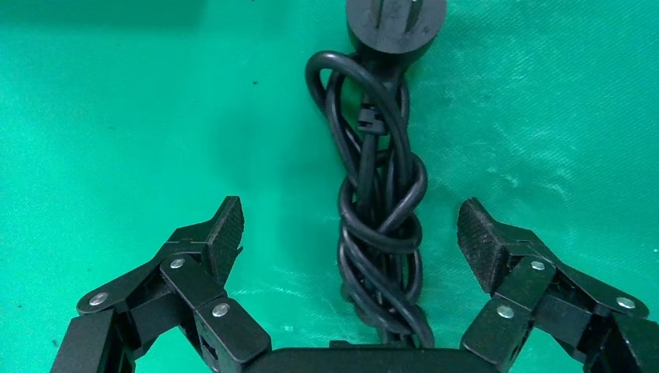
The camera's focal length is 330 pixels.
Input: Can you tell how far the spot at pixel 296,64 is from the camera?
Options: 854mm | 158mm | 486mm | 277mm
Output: 158mm
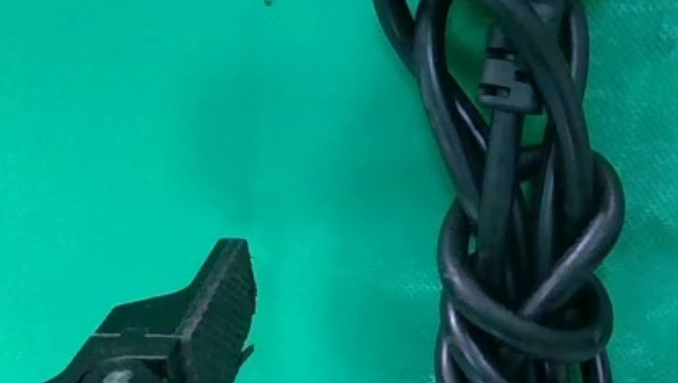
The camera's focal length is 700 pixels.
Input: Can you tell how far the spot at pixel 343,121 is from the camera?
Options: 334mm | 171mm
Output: 171mm
